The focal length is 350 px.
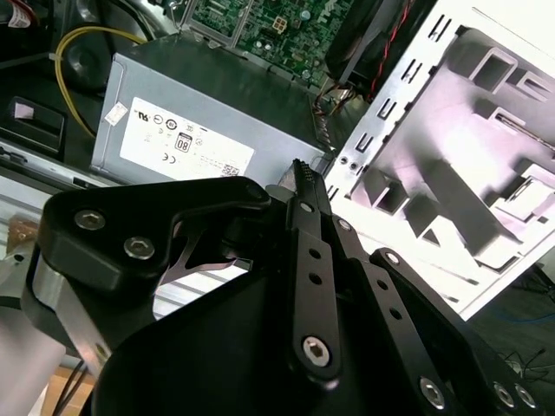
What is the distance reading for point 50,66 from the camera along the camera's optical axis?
0.324 metres

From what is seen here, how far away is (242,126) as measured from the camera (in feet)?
0.684

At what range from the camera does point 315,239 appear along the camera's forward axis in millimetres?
103

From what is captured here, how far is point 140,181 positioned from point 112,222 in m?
0.160

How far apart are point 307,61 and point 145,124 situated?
17.6cm

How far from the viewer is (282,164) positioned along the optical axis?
0.220m

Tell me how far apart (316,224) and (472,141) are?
1.066ft

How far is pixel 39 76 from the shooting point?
322 mm

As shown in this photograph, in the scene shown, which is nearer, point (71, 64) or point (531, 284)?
point (71, 64)

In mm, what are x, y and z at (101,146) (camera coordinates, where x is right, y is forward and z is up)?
(-111, 218, 37)

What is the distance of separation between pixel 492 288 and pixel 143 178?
0.493m

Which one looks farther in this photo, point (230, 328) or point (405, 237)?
point (405, 237)

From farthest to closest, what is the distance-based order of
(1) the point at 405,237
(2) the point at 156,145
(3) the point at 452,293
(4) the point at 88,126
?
(3) the point at 452,293, (1) the point at 405,237, (4) the point at 88,126, (2) the point at 156,145

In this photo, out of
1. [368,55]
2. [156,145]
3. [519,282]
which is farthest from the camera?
[519,282]

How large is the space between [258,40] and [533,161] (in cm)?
31.5

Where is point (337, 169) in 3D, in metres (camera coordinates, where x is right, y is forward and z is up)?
(0.037, 0.206, 0.021)

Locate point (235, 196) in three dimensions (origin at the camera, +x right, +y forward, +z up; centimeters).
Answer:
(-1.3, 11.2, 0.3)

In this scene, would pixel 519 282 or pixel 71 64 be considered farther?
pixel 519 282

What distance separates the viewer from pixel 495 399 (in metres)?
0.074

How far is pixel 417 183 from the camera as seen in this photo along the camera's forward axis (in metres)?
0.395

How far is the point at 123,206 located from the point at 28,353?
42.0cm

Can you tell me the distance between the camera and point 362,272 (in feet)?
0.321

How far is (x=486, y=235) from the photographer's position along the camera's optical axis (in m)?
0.269
